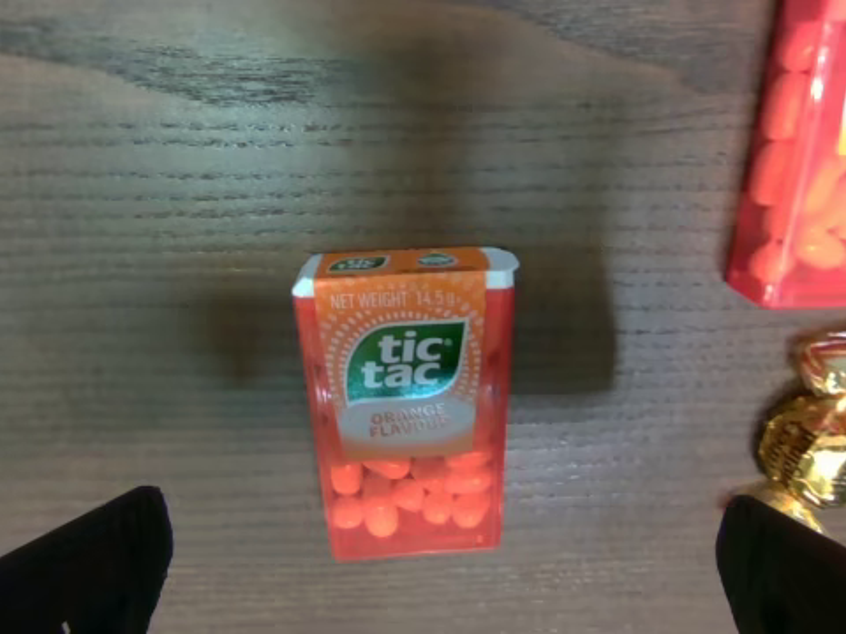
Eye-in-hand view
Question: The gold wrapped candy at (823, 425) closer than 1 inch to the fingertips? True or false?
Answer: False.

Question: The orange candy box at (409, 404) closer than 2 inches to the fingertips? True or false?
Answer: True.

